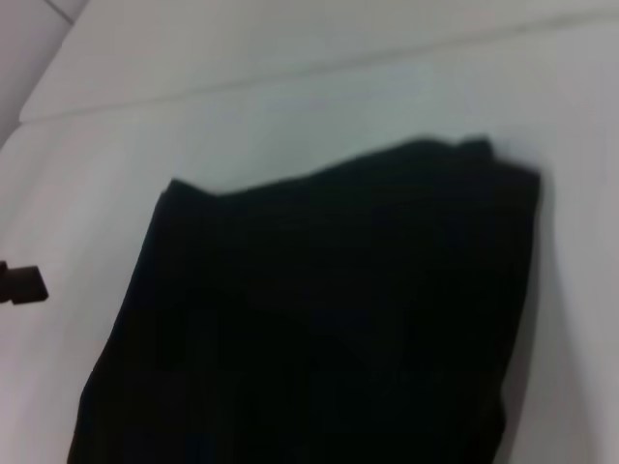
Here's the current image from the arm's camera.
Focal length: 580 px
- Can you tell if the spot at x=386, y=181 is more than 500 millimeters away from the camera? Answer yes or no.
= no
- which of the spot at x=123, y=132 and the spot at x=411, y=146 does the camera see from farther away
= spot at x=123, y=132
- I want the one farther from the camera, the spot at x=418, y=32 or the spot at x=477, y=175.
= spot at x=418, y=32
- Taking depth into account, what's the distance between the spot at x=477, y=175 and the spot at x=415, y=262 (mm)? Leave out the unit.
= 57
- Depth of the spot at x=581, y=235 from the viewer (mm)? Leave out the unit.
= 269
- Find the depth of the spot at x=415, y=262. Use mm. Leave out the unit.
= 300
- The spot at x=418, y=32 from the spot at x=123, y=132, distance (mm)? Leave out the unit.
= 321
- Please give distance of the spot at x=411, y=146 from the spot at x=386, y=181. Use mm. Leave out the unit.
= 27
